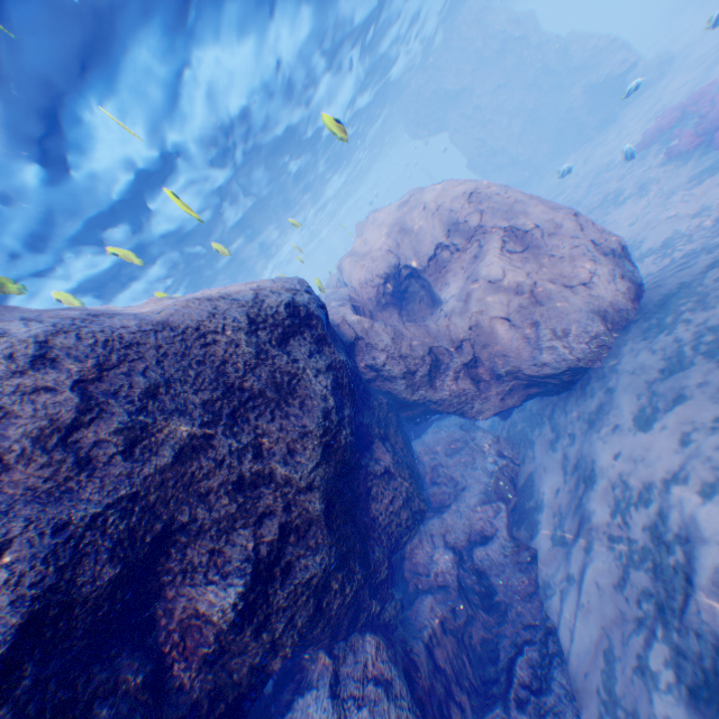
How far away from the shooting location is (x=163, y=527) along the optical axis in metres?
3.41

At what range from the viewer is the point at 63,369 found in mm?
3391

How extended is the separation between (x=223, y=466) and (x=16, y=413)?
5.96ft

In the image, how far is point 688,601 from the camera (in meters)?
3.60

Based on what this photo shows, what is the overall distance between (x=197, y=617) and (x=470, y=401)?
19.0 feet

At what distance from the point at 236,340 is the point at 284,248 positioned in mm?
32455

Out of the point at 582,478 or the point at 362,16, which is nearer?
the point at 582,478

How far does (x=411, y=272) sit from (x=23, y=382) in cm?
771

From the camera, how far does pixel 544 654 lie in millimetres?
5152

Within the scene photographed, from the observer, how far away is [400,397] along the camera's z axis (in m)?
7.33

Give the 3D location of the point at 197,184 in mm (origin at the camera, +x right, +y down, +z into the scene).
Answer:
(-6195, -6666, 13719)

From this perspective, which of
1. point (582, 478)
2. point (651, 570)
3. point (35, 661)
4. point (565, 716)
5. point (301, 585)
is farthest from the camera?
point (582, 478)

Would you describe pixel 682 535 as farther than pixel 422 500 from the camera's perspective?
No

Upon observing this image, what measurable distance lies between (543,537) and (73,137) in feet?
41.9

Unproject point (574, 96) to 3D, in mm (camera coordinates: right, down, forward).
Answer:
(14166, -17347, 23672)

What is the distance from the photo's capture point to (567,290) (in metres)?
7.07

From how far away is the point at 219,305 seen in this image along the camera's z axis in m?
4.49

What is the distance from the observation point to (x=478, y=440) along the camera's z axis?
869cm

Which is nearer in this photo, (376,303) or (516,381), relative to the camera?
(516,381)

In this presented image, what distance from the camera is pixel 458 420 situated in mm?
9719

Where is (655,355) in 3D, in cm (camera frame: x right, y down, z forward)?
(449, -6, 545)

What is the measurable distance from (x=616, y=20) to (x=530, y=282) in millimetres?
105508

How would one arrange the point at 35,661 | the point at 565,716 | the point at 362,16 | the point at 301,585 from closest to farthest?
1. the point at 35,661
2. the point at 301,585
3. the point at 565,716
4. the point at 362,16
